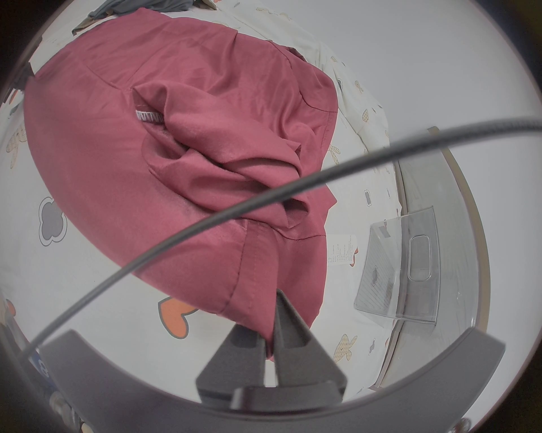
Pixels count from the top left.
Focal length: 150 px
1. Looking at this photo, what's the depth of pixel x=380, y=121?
475mm
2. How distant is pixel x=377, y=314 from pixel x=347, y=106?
606mm
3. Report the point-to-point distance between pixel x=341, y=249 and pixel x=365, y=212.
155mm
